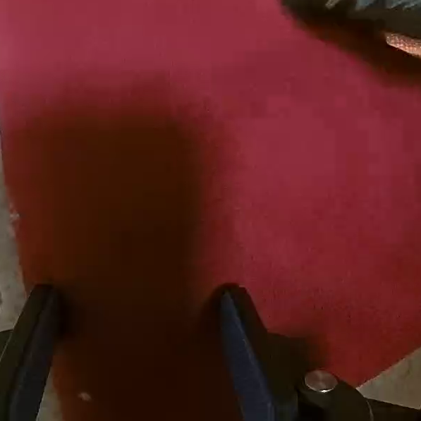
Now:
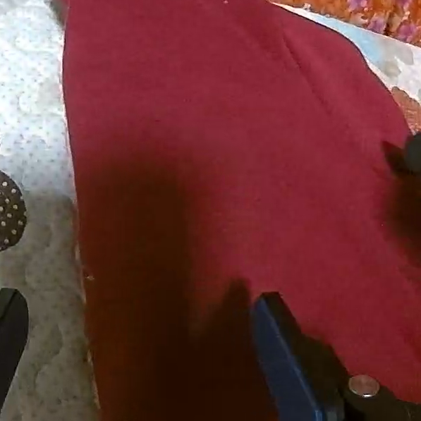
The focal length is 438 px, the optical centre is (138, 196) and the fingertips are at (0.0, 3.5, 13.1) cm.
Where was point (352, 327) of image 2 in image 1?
[338, 259]
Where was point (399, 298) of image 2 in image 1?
[391, 214]
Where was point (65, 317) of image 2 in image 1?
[3, 270]
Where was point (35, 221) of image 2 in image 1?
out of view
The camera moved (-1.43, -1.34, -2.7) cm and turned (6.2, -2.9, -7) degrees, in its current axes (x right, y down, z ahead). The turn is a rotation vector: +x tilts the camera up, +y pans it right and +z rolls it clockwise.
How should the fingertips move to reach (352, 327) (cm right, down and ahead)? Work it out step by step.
Match in image 1: (338, 259)
Lens distortion: too large to triangulate
Depth by eye ~ 15.0 cm
Right of the camera ~ 8.3 cm
Down from the camera ~ 5.1 cm
From the fingertips = (right, down, depth) - fingertips = (8.3, 5.1, 15.0) - (0.0, 3.5, 13.1) = (8.3, 1.6, 1.9) cm
Would the fingertips close on that exact spot? no
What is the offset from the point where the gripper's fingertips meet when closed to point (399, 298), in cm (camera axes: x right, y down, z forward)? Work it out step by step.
Match in image 1: (391, 214)
Lens distortion: too large to triangulate
Depth by eye ~ 16.0 cm
Right of the camera ~ 11.2 cm
Down from the camera ~ 4.4 cm
From the fingertips = (right, down, depth) - fingertips = (11.2, 4.4, 16.0) - (0.0, 3.5, 13.1) = (11.2, 0.9, 2.9) cm
Would the fingertips close on that exact spot? no
